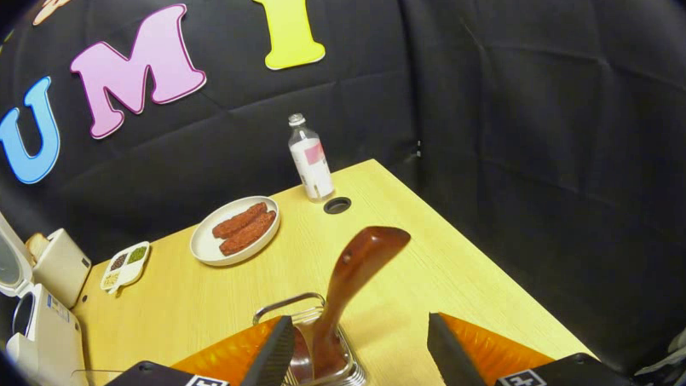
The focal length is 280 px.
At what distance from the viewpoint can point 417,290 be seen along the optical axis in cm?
31.9

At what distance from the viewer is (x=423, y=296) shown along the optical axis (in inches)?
12.14

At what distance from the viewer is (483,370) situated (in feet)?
0.235

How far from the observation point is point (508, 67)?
52.6 centimetres

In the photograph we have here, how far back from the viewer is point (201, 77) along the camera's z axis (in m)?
0.566

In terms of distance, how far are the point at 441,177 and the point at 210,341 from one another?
853 mm

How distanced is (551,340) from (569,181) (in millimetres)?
512

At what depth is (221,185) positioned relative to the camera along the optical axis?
0.704 metres

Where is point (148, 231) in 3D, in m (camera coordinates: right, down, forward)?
(-0.582, 0.123, 0.655)

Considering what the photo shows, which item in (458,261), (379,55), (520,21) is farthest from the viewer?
(379,55)

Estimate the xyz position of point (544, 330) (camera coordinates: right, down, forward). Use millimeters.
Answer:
(226, 176, 207)

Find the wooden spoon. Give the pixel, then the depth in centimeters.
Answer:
[344, 296], 16.5 centimeters

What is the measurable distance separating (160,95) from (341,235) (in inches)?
23.34

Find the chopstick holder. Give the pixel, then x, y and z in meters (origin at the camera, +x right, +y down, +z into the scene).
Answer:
[349,381], at (0.003, 0.187, 0.186)

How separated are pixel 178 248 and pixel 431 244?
0.533 meters

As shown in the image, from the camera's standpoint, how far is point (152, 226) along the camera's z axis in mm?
655

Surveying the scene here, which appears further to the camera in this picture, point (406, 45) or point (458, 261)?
point (406, 45)

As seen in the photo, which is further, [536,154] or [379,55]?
[379,55]

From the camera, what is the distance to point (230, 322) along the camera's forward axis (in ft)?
1.086
